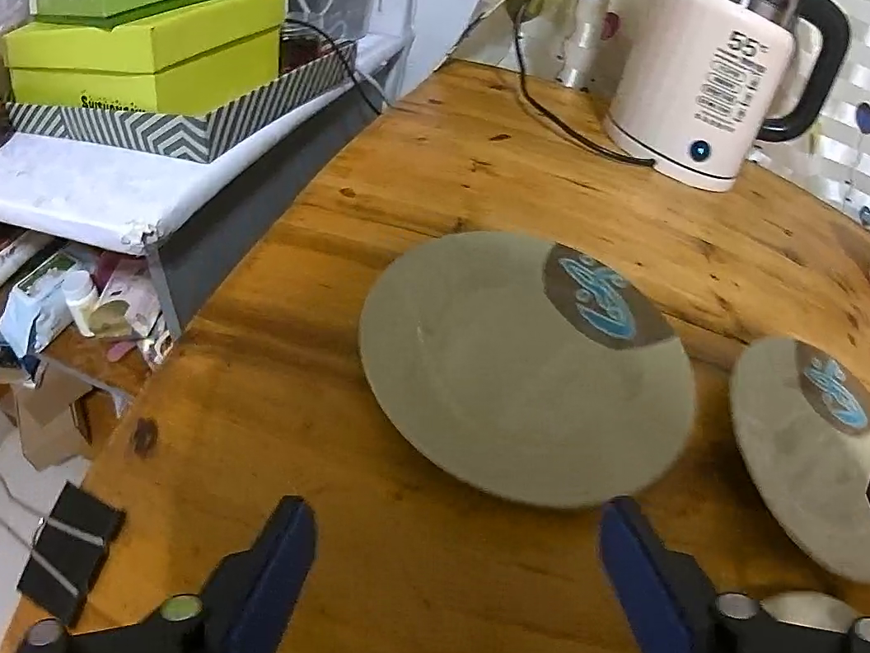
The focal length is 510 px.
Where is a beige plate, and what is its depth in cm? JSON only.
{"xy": [518, 362], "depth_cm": 22.1}
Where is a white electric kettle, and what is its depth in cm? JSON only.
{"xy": [714, 46], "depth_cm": 30.9}
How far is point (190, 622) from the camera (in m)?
0.066
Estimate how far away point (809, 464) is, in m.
0.211
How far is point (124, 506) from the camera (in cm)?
15.5
